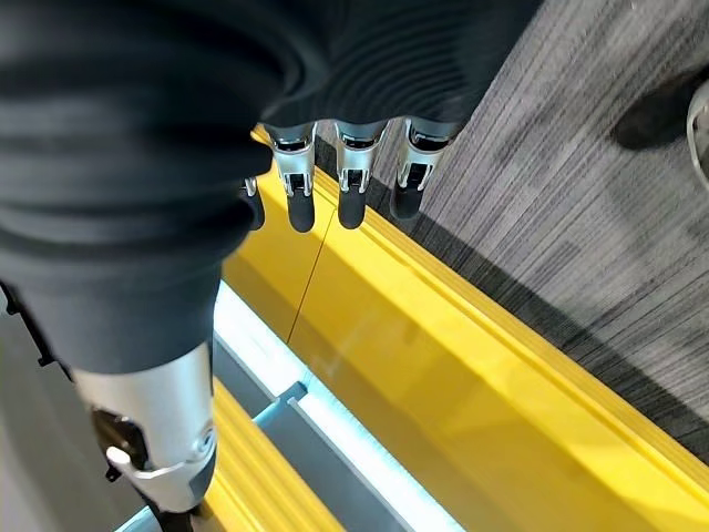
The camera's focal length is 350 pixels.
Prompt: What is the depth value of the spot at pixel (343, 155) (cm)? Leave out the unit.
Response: 15.7

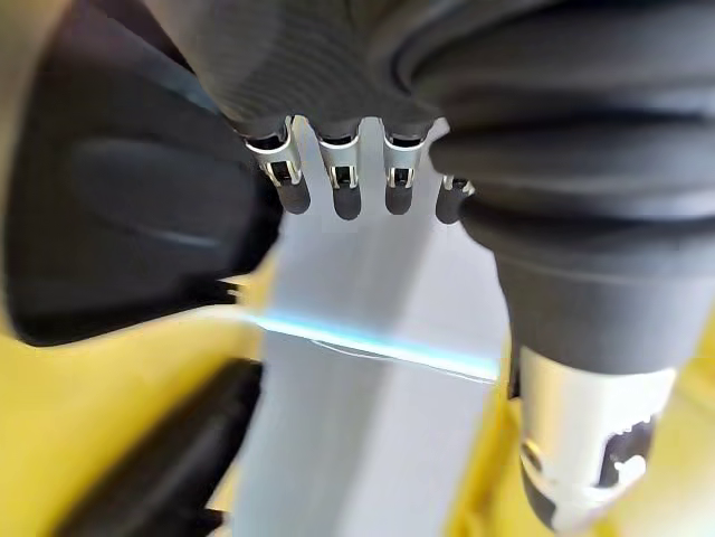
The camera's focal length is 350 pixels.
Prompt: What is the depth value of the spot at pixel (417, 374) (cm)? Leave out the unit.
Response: 86.7

